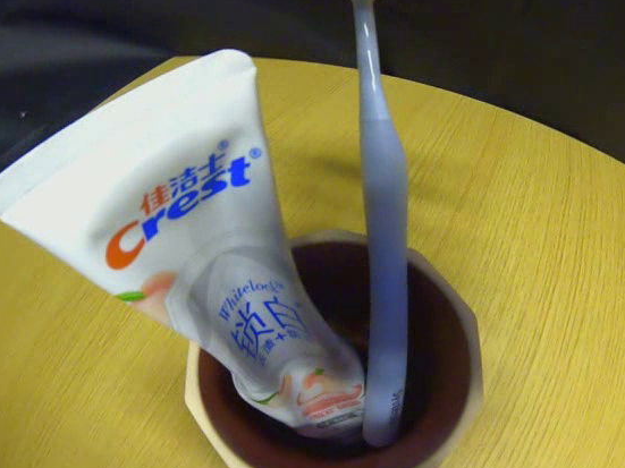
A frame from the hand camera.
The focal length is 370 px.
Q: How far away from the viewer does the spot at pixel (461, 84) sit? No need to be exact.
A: 34 cm
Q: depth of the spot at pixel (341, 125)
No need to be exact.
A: 32 cm
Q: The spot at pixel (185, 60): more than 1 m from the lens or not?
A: no
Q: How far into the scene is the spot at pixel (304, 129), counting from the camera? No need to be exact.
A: 32 cm
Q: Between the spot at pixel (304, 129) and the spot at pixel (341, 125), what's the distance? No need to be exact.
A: 3 cm
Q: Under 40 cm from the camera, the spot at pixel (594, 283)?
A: yes
